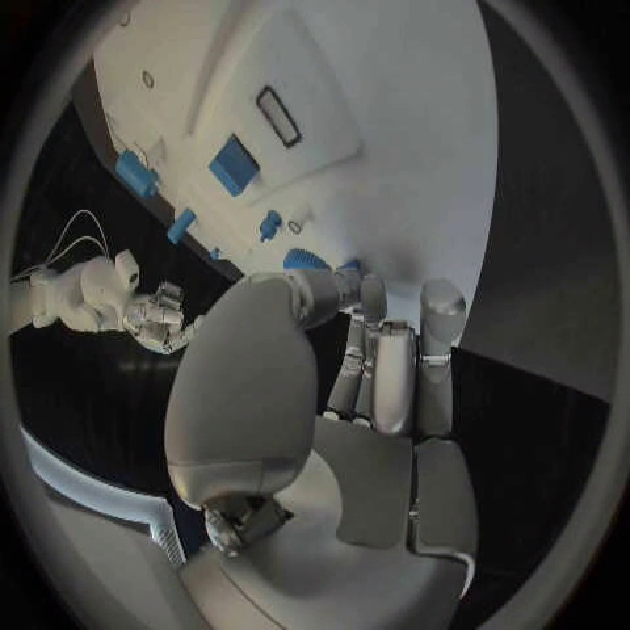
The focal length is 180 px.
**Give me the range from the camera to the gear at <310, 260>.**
0.150m.

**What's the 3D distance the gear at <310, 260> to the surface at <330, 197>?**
0.060m.

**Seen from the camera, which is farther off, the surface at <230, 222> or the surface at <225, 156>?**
The surface at <230, 222>.

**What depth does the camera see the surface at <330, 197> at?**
0.094m.

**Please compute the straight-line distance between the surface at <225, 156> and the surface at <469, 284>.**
0.154m.

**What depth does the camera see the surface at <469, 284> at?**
0.088m.

